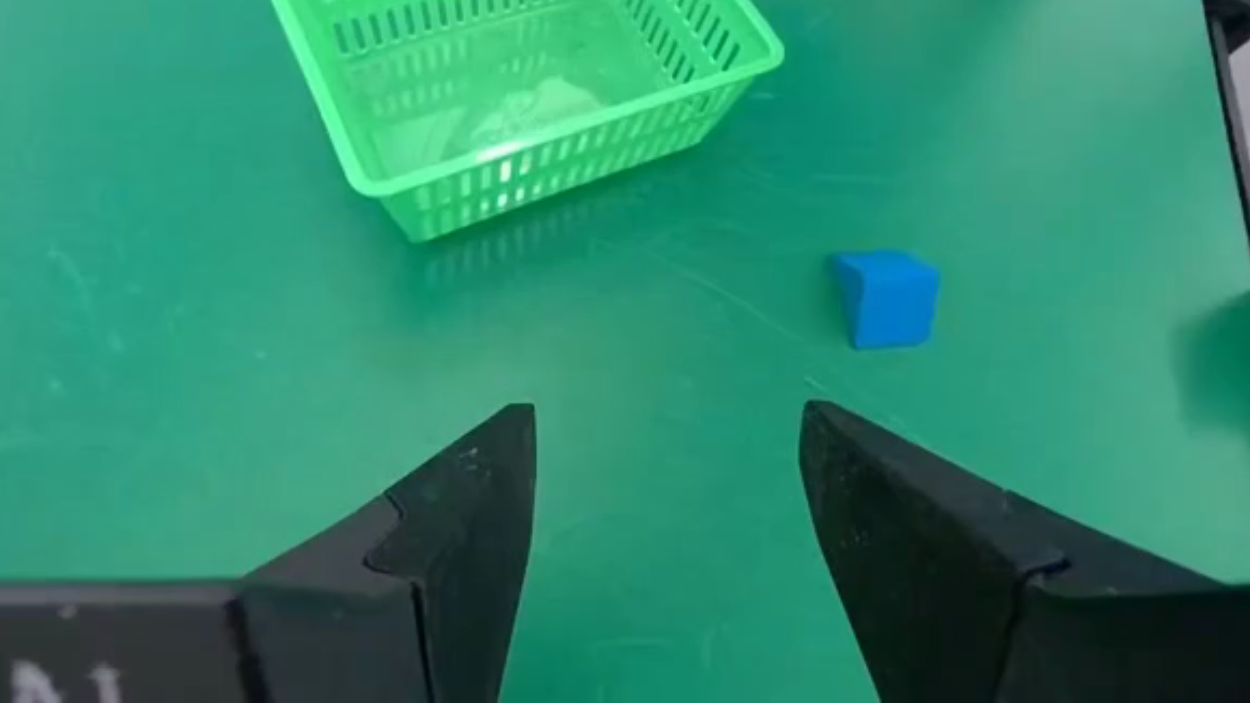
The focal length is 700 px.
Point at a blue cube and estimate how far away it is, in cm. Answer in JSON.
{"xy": [889, 294], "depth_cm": 25.1}
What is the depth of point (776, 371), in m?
0.251
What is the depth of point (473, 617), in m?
0.072
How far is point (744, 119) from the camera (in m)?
0.297
